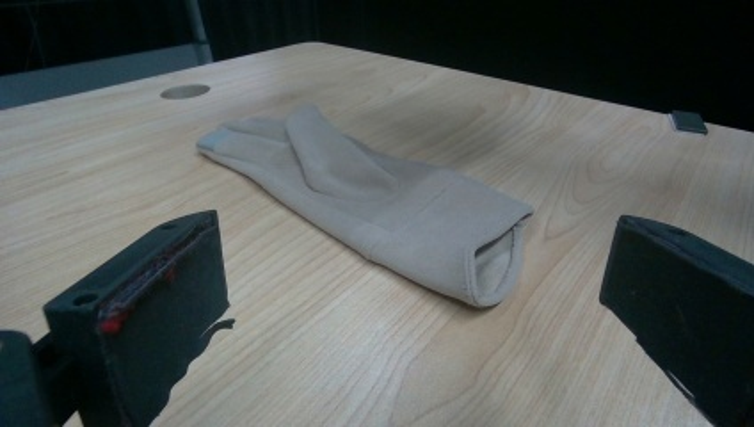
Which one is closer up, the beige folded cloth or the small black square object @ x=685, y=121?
the beige folded cloth
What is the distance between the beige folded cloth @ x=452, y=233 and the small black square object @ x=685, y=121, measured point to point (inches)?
10.4 inches
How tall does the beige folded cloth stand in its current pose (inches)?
1.0 inches
